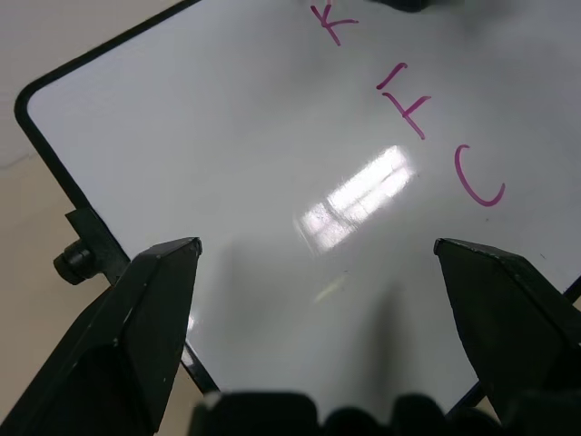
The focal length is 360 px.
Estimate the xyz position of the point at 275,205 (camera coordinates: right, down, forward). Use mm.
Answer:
(-6, -5, 138)

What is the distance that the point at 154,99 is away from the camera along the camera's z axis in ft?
0.49

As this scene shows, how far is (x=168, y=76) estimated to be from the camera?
0.503 ft

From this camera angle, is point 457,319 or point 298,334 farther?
point 298,334

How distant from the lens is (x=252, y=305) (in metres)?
0.13

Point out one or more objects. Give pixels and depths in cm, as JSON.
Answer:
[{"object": "small black knob", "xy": [75, 262], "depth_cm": 12.4}]

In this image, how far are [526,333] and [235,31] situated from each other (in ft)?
0.52

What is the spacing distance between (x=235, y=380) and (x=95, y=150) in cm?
10.3

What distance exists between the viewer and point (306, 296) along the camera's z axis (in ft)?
0.42

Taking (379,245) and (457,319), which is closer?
(457,319)

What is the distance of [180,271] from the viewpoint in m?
0.09

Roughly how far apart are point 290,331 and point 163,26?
0.14m

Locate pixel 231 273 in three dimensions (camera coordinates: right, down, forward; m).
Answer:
(-0.021, 0.020, 0.129)

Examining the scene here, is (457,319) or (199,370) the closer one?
(457,319)

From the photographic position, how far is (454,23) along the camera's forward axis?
0.17 m

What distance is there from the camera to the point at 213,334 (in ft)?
0.40

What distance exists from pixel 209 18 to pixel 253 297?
5.06 inches

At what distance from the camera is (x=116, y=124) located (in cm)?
14.5
